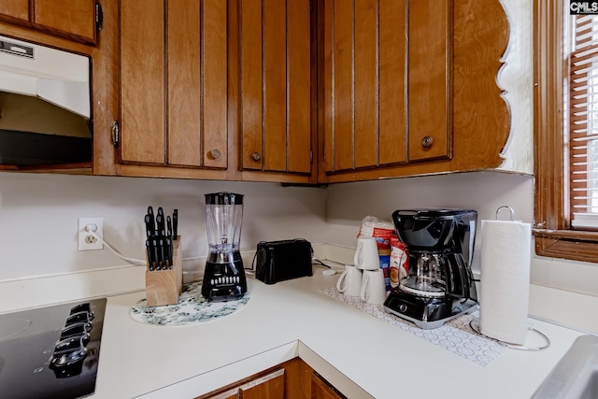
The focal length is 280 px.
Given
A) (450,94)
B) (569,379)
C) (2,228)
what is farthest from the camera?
(2,228)

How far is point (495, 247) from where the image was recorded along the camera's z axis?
0.71m

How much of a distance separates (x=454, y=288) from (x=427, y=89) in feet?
2.02

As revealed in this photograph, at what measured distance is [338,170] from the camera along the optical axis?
114cm

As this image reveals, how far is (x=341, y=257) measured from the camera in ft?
5.11

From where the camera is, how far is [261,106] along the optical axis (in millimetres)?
1088

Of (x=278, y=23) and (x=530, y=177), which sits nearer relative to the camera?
(x=530, y=177)

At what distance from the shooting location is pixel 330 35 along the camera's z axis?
1.16 m

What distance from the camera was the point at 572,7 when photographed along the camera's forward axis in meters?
0.84

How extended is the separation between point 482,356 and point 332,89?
101cm

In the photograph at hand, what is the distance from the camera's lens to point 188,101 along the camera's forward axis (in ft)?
3.11

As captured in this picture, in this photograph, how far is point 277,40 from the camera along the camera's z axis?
1.12 meters

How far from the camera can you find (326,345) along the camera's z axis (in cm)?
70

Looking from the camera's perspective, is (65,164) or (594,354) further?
(65,164)

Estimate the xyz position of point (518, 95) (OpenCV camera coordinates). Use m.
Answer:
(0.63, -0.30, 0.79)

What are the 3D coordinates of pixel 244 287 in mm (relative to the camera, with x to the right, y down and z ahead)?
(-210, 337, 1061)

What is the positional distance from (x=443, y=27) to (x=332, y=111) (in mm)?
476

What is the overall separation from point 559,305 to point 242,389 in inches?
36.3

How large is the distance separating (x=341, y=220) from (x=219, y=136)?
33.7 inches

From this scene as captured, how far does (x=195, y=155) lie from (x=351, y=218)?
89cm

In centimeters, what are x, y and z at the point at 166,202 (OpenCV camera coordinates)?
(-57, 1, 119)

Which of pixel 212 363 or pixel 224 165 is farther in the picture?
pixel 224 165

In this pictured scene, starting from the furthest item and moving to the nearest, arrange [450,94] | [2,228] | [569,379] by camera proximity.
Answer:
1. [2,228]
2. [450,94]
3. [569,379]
